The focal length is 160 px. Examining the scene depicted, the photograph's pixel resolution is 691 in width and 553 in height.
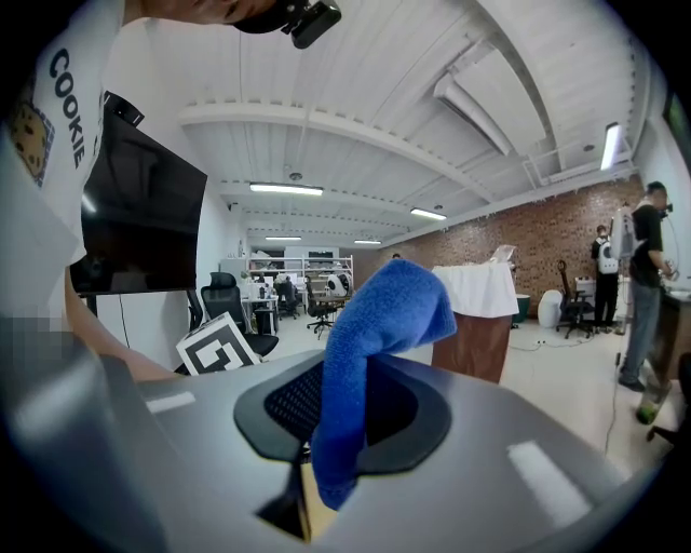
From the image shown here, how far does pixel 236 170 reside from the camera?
2158 millimetres

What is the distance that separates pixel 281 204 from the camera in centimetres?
352.8

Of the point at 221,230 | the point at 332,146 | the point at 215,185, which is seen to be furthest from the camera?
the point at 221,230

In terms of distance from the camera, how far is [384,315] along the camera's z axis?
0.279 ft

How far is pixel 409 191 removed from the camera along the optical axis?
3160 mm

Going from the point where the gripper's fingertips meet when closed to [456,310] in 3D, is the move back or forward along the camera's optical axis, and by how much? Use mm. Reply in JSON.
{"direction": "forward", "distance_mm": 583}

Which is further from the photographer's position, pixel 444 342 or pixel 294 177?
pixel 294 177

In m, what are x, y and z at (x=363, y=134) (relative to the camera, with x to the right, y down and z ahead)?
(0.196, -1.628, 1.576)

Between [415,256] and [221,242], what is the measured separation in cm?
531.1

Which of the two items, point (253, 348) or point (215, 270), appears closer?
point (253, 348)

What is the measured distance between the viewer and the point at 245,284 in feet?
7.748

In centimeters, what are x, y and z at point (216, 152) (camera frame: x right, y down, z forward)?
(-188.2, -173.9, 165.9)

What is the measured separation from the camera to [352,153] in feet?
6.960

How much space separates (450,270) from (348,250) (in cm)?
427.7

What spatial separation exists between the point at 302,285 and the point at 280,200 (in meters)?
2.344

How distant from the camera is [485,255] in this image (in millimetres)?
3138

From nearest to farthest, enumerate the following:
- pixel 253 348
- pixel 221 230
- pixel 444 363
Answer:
1. pixel 444 363
2. pixel 253 348
3. pixel 221 230

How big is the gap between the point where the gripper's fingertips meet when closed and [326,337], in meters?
2.874

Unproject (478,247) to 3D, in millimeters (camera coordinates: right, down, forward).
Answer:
(3185, -604, 3286)

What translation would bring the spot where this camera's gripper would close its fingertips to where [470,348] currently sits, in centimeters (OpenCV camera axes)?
(61.9, 32.1, 54.7)

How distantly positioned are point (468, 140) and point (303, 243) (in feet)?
14.043

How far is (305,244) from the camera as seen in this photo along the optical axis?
14.972 feet

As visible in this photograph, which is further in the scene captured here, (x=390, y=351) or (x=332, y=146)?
(x=332, y=146)

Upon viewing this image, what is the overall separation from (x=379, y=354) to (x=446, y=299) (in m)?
0.055

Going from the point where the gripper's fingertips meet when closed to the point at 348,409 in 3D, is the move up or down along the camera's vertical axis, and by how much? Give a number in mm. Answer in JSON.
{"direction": "down", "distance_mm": 22}

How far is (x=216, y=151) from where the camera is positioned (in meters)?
1.640

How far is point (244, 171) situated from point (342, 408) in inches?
129.49
